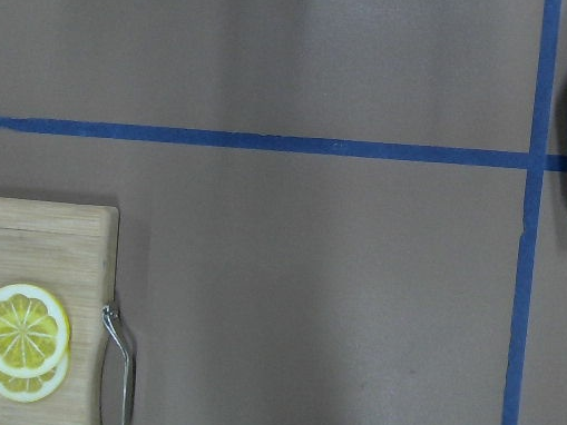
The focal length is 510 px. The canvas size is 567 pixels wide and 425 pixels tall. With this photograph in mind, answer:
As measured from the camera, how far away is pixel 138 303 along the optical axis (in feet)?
1.136

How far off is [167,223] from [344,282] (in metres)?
0.121

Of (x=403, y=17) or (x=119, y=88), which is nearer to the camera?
(x=403, y=17)

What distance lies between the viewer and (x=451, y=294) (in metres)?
0.320

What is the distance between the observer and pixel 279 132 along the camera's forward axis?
329mm

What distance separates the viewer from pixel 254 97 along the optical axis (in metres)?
0.330

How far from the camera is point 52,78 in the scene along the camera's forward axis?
1.136ft

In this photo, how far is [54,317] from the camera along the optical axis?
0.331m

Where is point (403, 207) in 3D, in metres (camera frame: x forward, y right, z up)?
(0.321, 0.076, 0.003)

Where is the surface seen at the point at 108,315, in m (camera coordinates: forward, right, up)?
(0.338, -0.112, -0.066)

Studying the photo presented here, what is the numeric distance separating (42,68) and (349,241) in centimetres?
23.1

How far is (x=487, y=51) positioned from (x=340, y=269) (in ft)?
0.536

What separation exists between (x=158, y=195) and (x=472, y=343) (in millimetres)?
223

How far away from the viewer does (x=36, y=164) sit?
0.351m

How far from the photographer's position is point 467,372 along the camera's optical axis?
1.054 ft

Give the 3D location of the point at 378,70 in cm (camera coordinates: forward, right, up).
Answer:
(31.9, 5.9, 8.9)

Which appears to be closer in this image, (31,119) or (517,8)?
(517,8)

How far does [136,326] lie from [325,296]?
0.127m

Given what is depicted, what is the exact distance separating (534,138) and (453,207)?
64 mm

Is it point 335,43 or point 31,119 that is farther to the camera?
point 31,119

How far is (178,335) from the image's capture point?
34.4 cm
